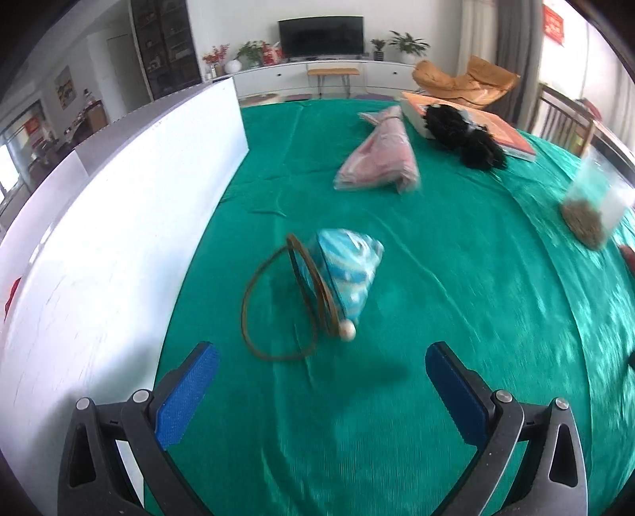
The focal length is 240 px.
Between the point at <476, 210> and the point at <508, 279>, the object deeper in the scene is the point at <476, 210>.
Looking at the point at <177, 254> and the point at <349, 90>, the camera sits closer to the point at <177, 254>.
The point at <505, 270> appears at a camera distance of 14cm.
